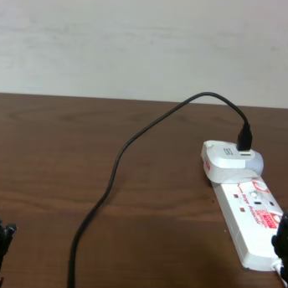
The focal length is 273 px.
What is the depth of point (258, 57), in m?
0.571
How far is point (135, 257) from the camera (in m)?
0.278
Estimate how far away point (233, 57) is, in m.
0.572
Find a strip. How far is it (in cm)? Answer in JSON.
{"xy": [250, 211], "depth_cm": 30.5}
